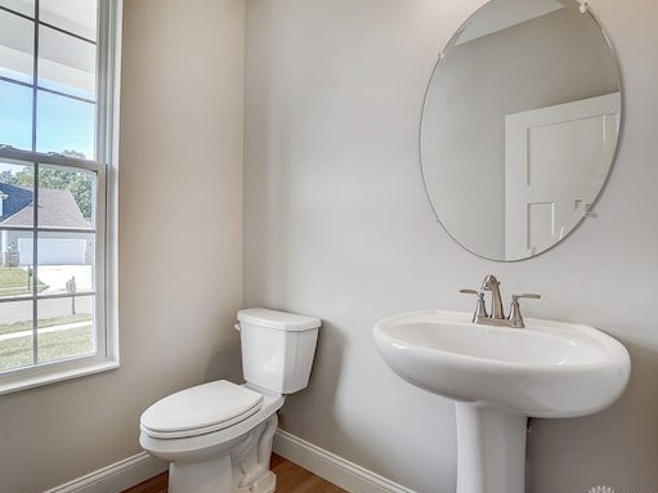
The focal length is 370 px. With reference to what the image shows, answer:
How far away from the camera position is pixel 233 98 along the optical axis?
2.09m

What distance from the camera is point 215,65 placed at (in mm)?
2007

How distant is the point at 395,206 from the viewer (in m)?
1.57

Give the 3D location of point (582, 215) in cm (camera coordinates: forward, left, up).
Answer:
(120, -79, 10)

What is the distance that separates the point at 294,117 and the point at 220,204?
614mm

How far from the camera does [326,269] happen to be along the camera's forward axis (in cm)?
178

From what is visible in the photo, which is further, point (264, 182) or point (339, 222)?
point (264, 182)

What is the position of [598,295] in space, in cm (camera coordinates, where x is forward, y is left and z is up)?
(118, -82, -15)

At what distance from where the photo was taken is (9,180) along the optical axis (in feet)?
4.55

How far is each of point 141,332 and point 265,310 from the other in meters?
0.60

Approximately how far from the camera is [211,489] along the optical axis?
4.60 feet

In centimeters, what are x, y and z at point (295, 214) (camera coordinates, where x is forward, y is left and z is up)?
(190, 18, 16)

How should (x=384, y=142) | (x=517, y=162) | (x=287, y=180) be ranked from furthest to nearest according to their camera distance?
(x=287, y=180), (x=384, y=142), (x=517, y=162)

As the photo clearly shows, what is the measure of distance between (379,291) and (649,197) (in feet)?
3.04

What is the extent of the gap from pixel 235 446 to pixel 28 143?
147cm

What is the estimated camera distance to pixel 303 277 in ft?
6.13

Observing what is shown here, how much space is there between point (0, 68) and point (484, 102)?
1823 mm

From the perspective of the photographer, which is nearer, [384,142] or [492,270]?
[492,270]

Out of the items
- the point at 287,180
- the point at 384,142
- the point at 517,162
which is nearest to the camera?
the point at 517,162

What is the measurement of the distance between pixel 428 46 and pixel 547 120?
544mm

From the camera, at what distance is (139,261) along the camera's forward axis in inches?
67.4

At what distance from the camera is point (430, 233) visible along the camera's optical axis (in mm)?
1478
